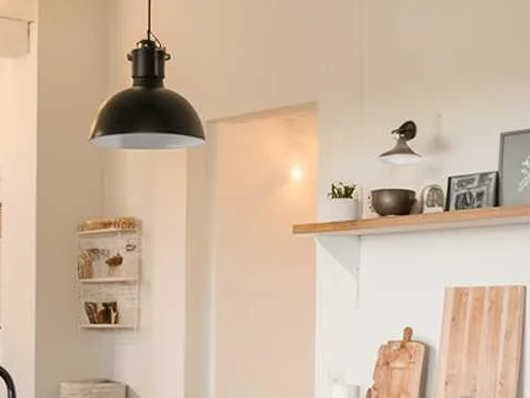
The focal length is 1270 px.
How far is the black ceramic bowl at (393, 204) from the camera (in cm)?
483.2
